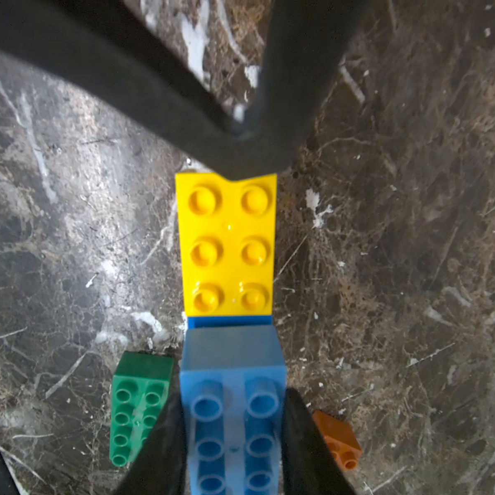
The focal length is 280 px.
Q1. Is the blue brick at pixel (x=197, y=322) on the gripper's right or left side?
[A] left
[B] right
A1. [A]

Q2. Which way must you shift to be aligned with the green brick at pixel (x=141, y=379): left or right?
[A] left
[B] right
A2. [A]

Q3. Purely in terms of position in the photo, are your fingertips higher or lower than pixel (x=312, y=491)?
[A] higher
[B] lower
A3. [A]

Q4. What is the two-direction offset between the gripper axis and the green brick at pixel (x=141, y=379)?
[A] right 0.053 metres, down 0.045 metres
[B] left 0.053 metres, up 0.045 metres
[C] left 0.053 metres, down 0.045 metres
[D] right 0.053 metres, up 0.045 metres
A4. [C]

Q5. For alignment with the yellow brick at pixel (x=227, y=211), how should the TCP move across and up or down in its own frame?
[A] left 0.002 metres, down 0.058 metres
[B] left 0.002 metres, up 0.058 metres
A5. [B]

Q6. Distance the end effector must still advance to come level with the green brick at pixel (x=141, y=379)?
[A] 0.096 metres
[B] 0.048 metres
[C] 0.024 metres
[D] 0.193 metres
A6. [B]

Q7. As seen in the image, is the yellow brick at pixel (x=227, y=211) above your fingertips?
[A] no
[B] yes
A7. [B]

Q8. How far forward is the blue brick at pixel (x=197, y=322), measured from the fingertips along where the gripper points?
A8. 0.018 metres

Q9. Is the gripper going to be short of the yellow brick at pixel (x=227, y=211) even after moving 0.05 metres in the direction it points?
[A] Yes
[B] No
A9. [B]

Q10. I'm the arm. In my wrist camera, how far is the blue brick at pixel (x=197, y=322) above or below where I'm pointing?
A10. up 0.019 metres

